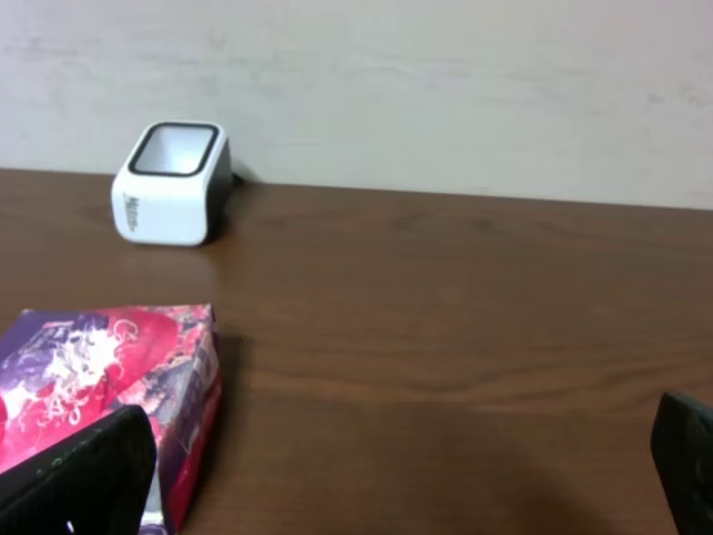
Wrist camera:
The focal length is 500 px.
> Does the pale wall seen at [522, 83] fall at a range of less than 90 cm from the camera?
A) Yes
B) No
A
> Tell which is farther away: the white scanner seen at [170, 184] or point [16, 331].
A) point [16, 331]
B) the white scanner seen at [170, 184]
B
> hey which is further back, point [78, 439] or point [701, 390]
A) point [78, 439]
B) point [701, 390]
B
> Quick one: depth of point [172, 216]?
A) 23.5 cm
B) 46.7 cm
B
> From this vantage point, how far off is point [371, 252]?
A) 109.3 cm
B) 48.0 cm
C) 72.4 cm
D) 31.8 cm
B
